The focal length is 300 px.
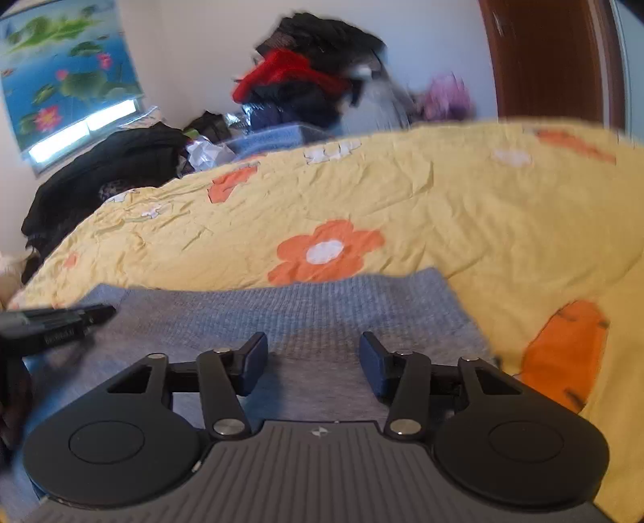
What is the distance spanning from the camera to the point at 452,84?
142.2cm

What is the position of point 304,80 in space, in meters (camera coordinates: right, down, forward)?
(-0.072, -1.015, 1.385)

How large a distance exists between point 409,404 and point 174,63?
327.5 cm

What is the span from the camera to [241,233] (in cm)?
32.1

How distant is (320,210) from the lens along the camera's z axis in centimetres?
31.0

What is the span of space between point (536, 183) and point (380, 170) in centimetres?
19.0

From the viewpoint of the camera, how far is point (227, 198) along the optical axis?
0.420 metres

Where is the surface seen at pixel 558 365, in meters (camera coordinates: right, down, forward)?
(0.114, 0.045, 0.103)

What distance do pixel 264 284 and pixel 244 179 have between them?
0.307 metres

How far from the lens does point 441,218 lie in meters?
0.239

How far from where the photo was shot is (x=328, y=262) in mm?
234

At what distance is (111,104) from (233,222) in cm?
247.4

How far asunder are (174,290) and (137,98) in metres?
2.688

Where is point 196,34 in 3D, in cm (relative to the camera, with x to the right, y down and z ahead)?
(-110.3, -212.9, 192.8)

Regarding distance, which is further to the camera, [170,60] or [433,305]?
[170,60]

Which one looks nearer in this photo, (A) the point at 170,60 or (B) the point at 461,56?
(B) the point at 461,56

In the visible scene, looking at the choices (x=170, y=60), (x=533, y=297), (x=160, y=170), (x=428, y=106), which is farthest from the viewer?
(x=170, y=60)

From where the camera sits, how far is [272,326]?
0.598 ft

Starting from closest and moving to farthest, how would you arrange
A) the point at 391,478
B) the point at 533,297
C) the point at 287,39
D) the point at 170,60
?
the point at 391,478 < the point at 533,297 < the point at 287,39 < the point at 170,60

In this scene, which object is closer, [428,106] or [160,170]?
[160,170]

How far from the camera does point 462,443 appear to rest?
4.9cm

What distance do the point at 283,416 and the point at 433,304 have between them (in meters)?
0.100

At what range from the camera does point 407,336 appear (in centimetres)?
14.6
